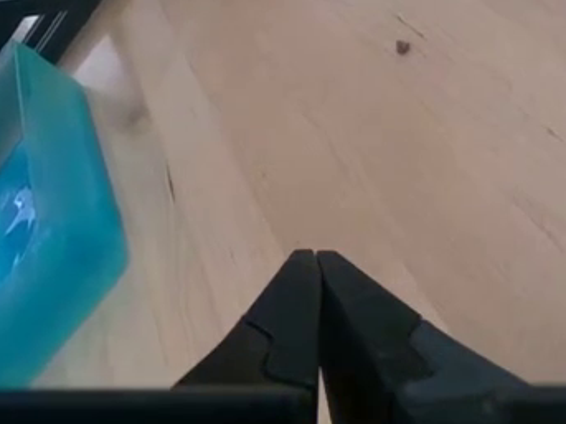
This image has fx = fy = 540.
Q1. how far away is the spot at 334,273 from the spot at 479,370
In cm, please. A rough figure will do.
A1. 3 cm

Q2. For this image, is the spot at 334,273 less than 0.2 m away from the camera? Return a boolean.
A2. true

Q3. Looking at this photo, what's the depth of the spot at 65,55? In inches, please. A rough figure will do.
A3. 21 in

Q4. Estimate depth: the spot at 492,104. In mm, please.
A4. 208 mm

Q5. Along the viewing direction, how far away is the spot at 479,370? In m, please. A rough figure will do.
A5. 0.06 m

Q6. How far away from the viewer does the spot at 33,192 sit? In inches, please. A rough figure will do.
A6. 12 in

